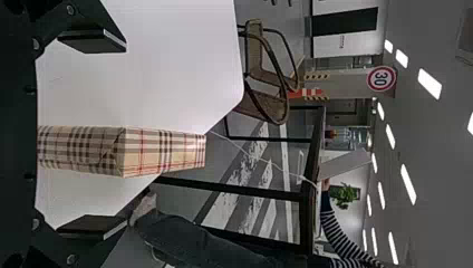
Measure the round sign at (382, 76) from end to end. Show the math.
Real size: about 42.8 cm
Edge pixels: (382, 66), (382, 91)
Size in pixels = 91 - 66 = 25 px
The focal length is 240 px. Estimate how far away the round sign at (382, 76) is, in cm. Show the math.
Distance = focal length * real size / size in pixels = 240 * 42.8 / 25 = 410.9 cm
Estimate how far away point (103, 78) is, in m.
0.256
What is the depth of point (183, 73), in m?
0.389
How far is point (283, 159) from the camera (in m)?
5.029
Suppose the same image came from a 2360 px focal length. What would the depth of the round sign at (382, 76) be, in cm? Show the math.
Distance = focal length * real size / size in pixels = 2360 * 42.8 / 25 = 4040.3 cm
